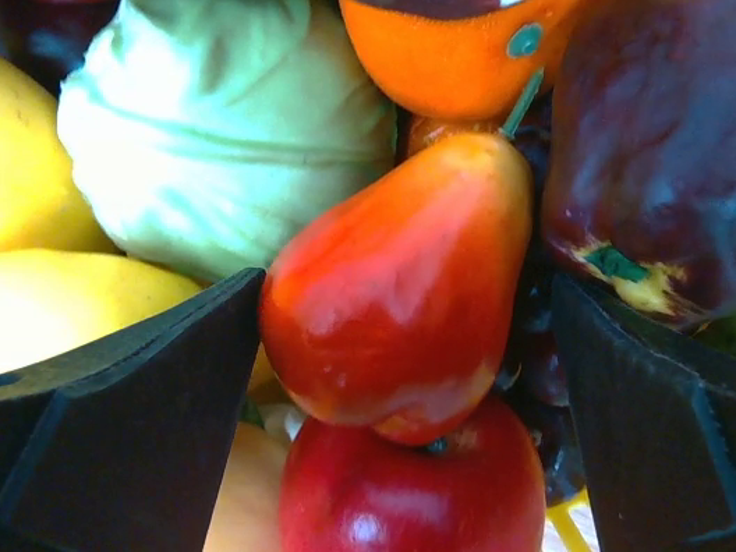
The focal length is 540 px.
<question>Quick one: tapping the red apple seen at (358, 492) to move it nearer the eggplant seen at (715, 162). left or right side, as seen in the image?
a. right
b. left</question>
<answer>b</answer>
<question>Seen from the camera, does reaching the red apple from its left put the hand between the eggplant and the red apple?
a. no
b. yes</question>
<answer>a</answer>
